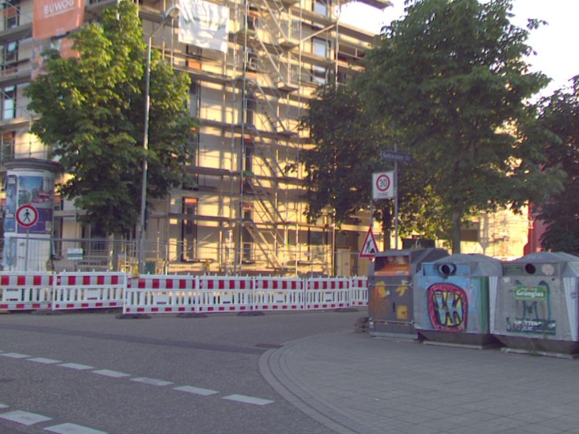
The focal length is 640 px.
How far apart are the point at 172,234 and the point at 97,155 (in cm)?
952

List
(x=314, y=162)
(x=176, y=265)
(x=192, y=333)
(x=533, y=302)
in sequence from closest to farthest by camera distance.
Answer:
(x=533, y=302) → (x=192, y=333) → (x=176, y=265) → (x=314, y=162)

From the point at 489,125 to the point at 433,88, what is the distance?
5.41ft

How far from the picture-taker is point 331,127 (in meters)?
27.9

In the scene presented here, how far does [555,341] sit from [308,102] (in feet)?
74.5

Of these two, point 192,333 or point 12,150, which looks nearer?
point 192,333

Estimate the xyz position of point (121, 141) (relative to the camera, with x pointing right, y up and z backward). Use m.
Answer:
(-4.84, 2.12, -18.13)

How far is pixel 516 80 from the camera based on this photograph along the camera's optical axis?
40.5 ft

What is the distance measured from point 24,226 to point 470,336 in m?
11.9

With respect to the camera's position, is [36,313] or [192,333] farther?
[36,313]

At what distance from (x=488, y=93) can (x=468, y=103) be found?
1.78 feet

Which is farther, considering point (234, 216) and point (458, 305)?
point (234, 216)

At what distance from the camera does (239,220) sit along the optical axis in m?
29.1

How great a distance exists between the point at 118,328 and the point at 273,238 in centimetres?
1692

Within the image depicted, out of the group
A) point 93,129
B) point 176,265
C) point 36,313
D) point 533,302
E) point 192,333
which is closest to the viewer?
point 533,302

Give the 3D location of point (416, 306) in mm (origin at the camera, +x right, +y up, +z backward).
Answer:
(2350, -1619, -11873)

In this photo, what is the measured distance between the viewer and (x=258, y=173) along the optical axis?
29955 mm

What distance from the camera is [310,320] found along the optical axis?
17.8 meters

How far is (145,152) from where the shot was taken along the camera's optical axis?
733 inches

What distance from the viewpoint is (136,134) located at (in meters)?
20.4

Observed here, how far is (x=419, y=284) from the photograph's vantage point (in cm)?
1185

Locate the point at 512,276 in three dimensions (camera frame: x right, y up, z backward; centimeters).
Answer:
(367, -95, -1065)

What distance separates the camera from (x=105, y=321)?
15.7 meters
